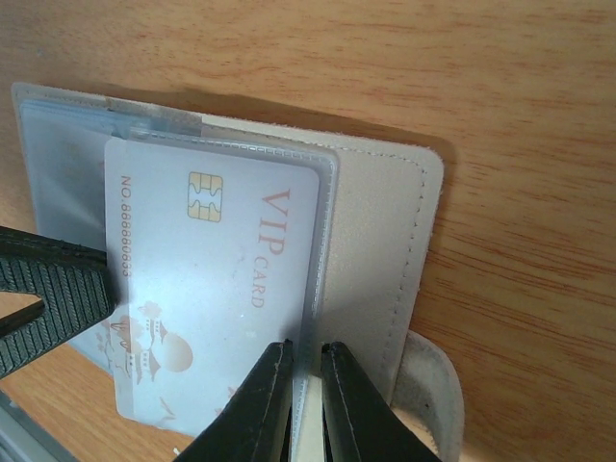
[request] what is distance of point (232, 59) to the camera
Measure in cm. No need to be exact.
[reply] 10
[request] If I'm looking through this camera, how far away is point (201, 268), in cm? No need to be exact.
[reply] 10
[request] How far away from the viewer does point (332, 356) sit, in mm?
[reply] 83
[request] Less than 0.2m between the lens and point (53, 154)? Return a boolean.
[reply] true
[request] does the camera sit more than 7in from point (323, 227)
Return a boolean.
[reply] false
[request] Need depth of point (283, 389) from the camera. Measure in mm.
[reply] 75
